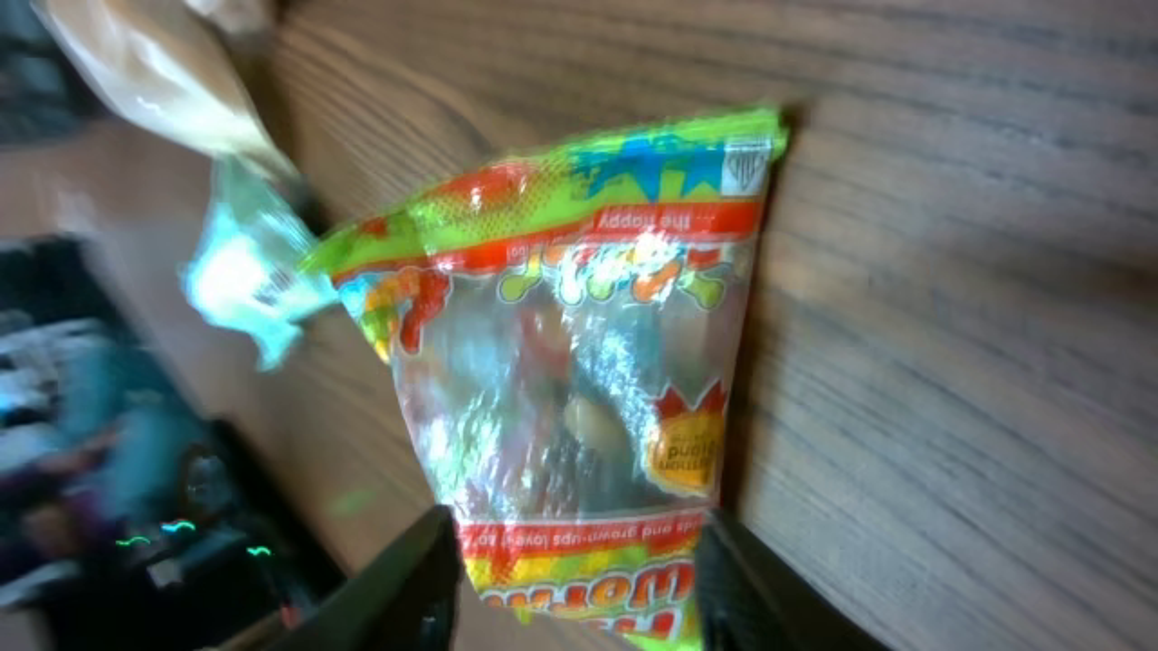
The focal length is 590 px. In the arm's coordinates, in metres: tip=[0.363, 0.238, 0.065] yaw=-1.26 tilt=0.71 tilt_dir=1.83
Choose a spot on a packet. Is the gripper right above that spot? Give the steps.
Packet: pixel (540, 286)
Going straight down, the gripper lands at: (738, 400)
Error right in the picture ≈ -0.043 m
Error up in the picture ≈ 0.023 m
Picture right, in the arm's axes = (cos(yaw), sin(yaw)) = (cos(-1.26), sin(-1.26)) = (0.306, -0.952)
Picture up, in the arm's axes = (-sin(yaw), cos(yaw)) = (0.952, 0.306)
Move = error right × picture right + error up × picture up = -0.043 × (0.306, -0.952) + 0.023 × (0.952, 0.306) = (0.009, 0.048) m
New position = tip + move = (0.363, 0.238) + (0.009, 0.048) = (0.372, 0.286) m
Length of the move = √(0.009² + 0.048²) = 0.049 m
Lined up (within 0.02 m)? 0.049 ≥ 0.02, so no
